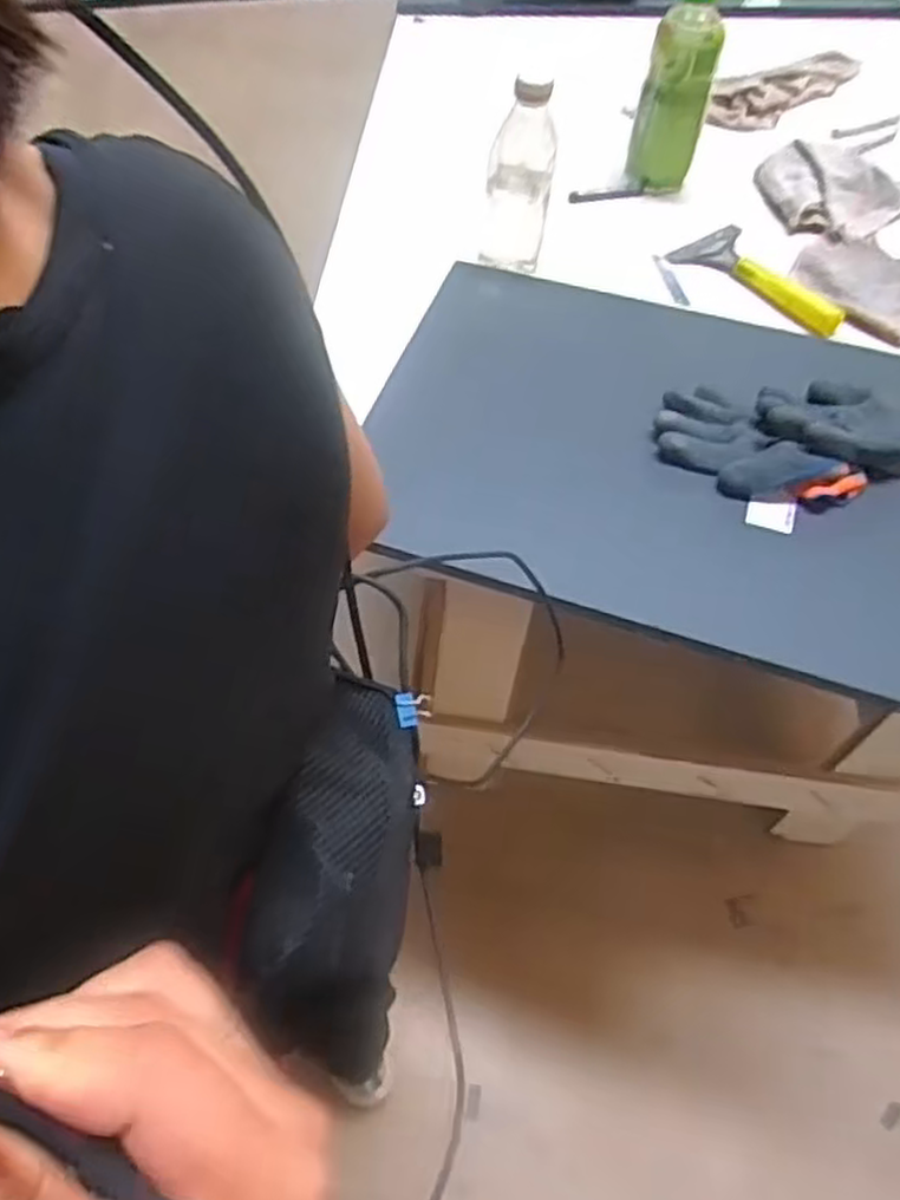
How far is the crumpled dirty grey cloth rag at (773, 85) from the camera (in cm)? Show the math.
Edges: (706, 110), (858, 73)
Real size ≈ 23.3 cm
Size in the image = √((858 − 706)² + (110 − 73)²) = 156 px
Focal length ≈ 870 px
Distance = focal length × real size ÷ size in the image = 870 × 23.3 ÷ 156 = 129.9 cm
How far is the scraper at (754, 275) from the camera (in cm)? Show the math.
Edges: (681, 246), (842, 326)
Real size ≈ 21.3 cm
Size in the image = √((842 − 681)² + (326 − 246)²) = 180 px
Distance = focal length × real size ÷ size in the image = 870 × 21.3 ÷ 180 = 103.0 cm
